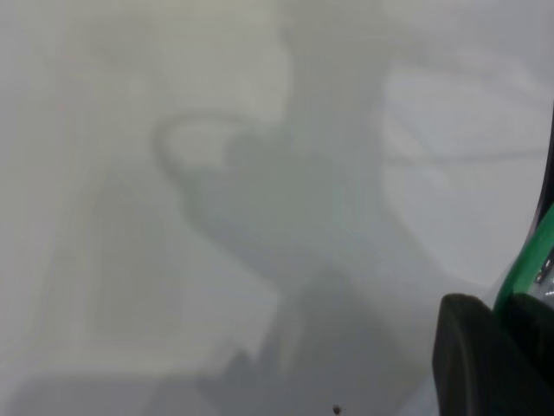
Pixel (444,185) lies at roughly 0.319 m from the camera.
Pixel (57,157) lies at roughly 0.264 m from the camera.
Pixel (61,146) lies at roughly 0.266 m from the camera.
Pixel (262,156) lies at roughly 0.297 m from the camera.
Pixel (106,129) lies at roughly 0.276 m from the camera.
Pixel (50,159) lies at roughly 0.263 m from the camera.
